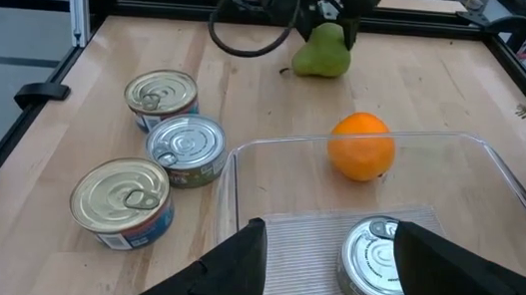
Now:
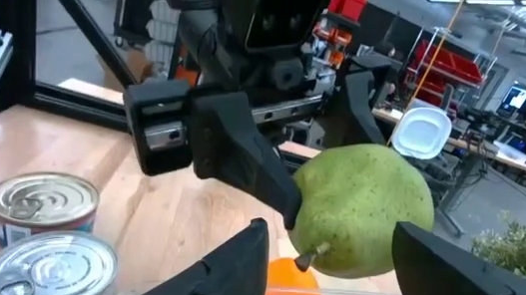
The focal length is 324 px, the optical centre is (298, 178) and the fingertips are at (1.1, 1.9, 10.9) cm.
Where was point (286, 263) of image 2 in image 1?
[358, 116]
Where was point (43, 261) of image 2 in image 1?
[175, 138]
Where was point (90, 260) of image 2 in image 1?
[205, 134]
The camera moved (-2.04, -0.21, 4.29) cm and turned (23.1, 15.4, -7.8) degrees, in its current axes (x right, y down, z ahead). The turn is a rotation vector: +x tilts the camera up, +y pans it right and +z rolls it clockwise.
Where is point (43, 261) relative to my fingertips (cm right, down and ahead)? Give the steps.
In image 1: (175, 138)
Lens distortion: small, but the point shifts too little to triangulate reliably
Depth by eye ~ 25.8 cm
Right of the camera ~ -20.6 cm
Down from the camera ~ 6.7 cm
From the fingertips = (right, down, depth) - fingertips = (-20.6, 6.7, 25.8) - (1.1, 1.9, 10.9) = (-21.7, 4.8, 14.9) cm
Between the fingers? no
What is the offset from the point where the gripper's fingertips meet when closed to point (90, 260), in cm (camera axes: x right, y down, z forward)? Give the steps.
In image 1: (205, 134)
Lens distortion: small, but the point shifts too little to triangulate reliably
Depth by eye ~ 27.3 cm
Right of the camera ~ -17.8 cm
Down from the camera ~ 7.0 cm
From the fingertips = (right, down, depth) - fingertips = (-17.8, 7.0, 27.3) - (1.1, 1.9, 10.9) = (-18.9, 5.1, 16.4) cm
Between the fingers? no
